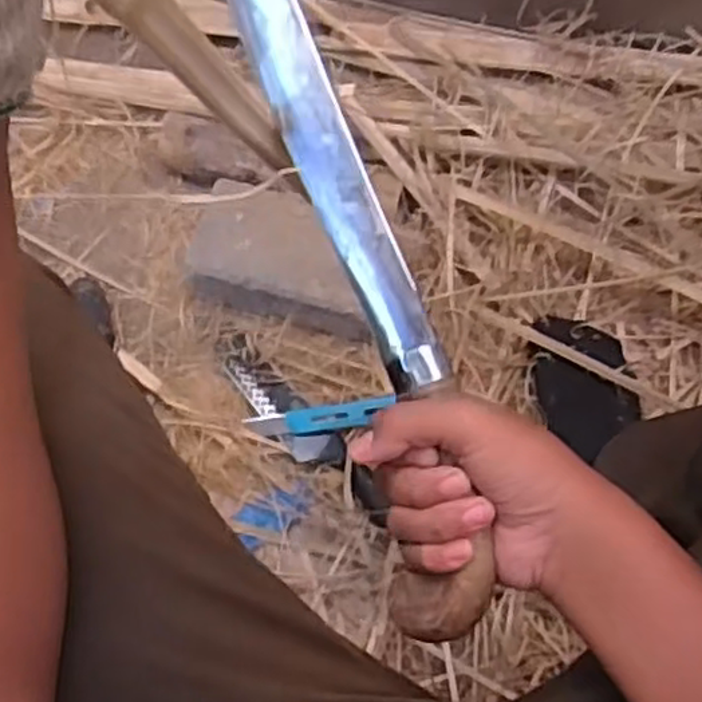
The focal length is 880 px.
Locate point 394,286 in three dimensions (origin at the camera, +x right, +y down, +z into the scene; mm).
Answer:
(22, -32, 450)

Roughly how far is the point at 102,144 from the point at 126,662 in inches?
26.73

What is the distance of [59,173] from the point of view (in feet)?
2.987

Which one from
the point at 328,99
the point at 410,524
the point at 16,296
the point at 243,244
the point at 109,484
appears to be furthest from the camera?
the point at 243,244

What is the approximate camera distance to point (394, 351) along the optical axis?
1.466 feet

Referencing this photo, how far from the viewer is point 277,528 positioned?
2.542 feet

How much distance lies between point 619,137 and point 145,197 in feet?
1.563

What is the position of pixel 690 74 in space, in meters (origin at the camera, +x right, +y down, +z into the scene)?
(0.333, -0.269, 0.877)

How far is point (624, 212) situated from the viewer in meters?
0.871

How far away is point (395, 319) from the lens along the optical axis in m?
0.450

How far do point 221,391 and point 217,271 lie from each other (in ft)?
0.364

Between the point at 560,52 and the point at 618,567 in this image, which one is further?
the point at 560,52

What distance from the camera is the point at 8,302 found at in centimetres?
27.9

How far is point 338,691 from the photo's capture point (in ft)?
1.339

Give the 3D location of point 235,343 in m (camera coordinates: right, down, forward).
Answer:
(-0.108, -0.006, 0.827)

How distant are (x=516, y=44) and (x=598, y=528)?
678 mm

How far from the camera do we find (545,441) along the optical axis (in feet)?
1.276

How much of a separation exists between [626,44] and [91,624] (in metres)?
0.774

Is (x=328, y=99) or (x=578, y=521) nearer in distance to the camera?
(x=578, y=521)

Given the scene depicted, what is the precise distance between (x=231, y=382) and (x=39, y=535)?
524 mm

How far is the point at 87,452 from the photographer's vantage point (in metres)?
0.358

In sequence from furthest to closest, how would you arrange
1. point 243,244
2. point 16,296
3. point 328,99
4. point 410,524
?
point 243,244
point 328,99
point 410,524
point 16,296

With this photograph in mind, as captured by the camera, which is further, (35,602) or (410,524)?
(410,524)
